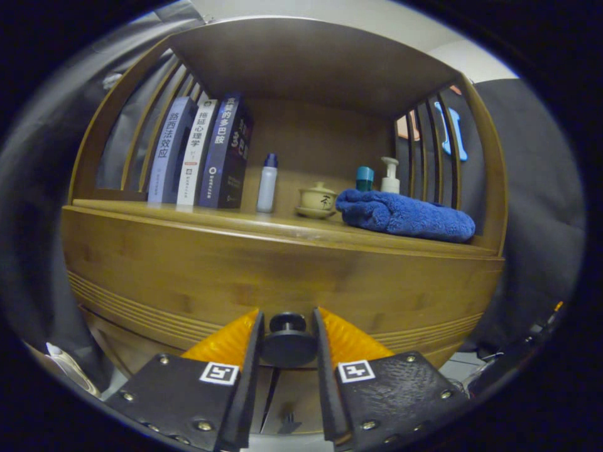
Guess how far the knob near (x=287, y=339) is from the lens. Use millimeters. Approximately 103 millimeters
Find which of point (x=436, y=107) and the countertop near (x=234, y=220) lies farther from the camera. Point (x=436, y=107)
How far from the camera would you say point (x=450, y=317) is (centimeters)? Approximately 16.1 centimeters
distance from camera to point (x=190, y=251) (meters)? Approximately 0.126 meters
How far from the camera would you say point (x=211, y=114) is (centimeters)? Approximately 31.3 centimeters
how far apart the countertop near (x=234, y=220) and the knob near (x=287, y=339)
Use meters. Approximately 0.100 meters
